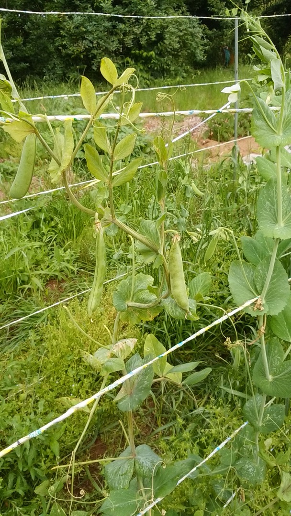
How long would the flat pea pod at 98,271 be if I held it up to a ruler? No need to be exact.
Roughly 0.08 meters
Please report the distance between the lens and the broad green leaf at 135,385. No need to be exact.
Roughly 0.63 meters
